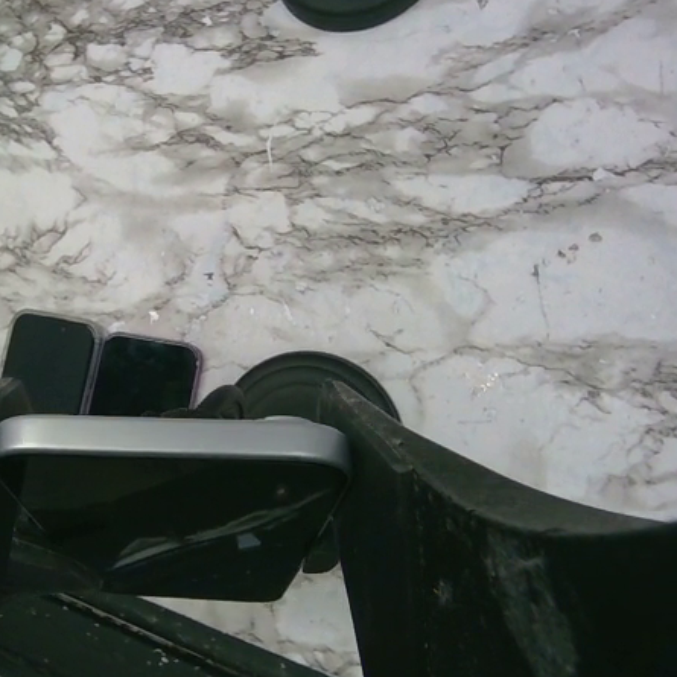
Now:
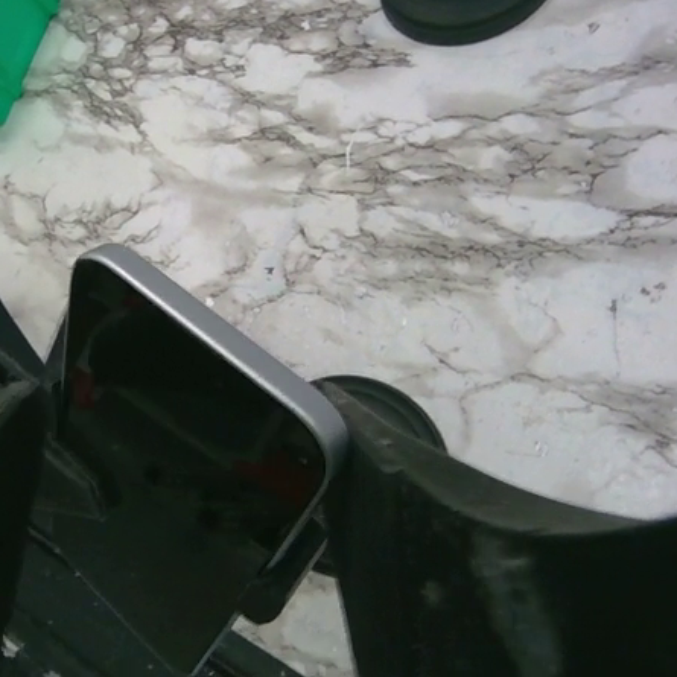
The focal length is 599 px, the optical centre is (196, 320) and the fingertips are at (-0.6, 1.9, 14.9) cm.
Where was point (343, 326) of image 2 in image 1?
[289, 322]
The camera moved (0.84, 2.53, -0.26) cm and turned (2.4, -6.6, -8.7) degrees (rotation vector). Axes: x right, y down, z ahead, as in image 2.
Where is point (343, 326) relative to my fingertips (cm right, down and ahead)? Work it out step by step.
Match in image 1: (289, 322)
Lens distortion: small
Without the rotation = (289, 322) rotated by (-2.4, 6.6, 8.7) degrees = (358, 367)
Disparity in y = 367 − 326 = 41 px
Pixels from centre = 367 − 320 = 47 px
Depth = (focal length × move down − pixels from centre × move ahead) / disparity = (599 × 2.53 − 47 × (-0.26)) / 41 = (1515.47 − (-12.22)) / 41 = 1527.69 / 41 = 37.3 cm
Right of the camera = (x − centre x) × depth / focal length = (343 − 196) × 37.3 / 599 = 9.2 cm
Down from the camera = (y − centre y) × depth / focal length = (326 − 320) × 37.3 / 599 = 0.4 cm
From the fingertips = (right, down, depth) − fingertips = (9.2, 0.4, 37.3) − (-0.6, 1.9, 14.9) = (9.8, -1.5, 22.4) cm
Between the fingers? no
